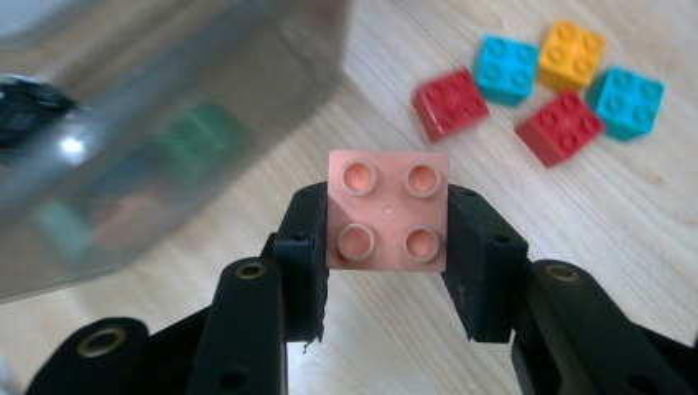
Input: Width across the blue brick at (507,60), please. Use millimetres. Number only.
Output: 33
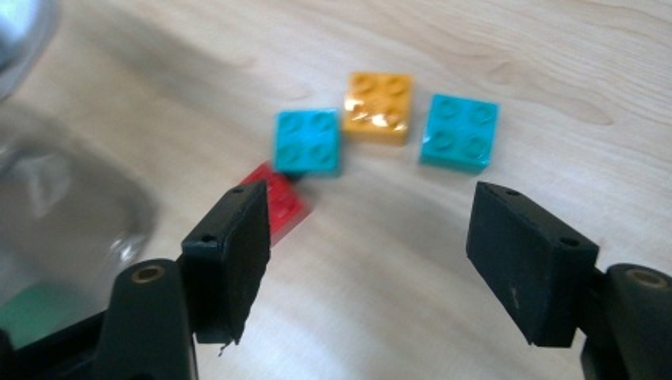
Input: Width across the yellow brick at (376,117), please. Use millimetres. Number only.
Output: 32
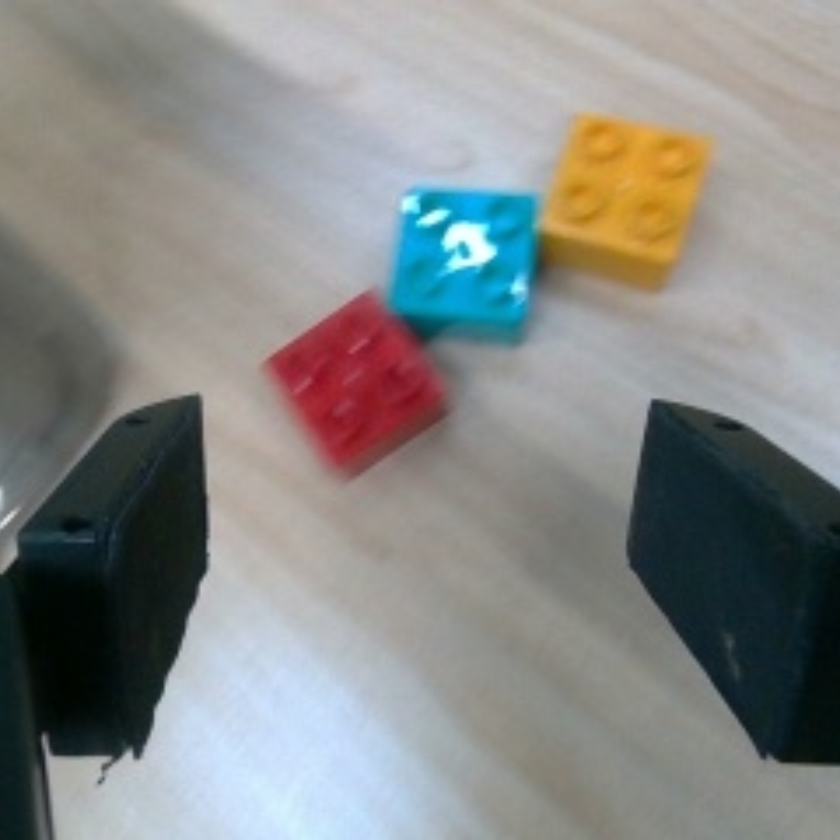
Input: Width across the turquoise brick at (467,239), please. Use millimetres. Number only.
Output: 31
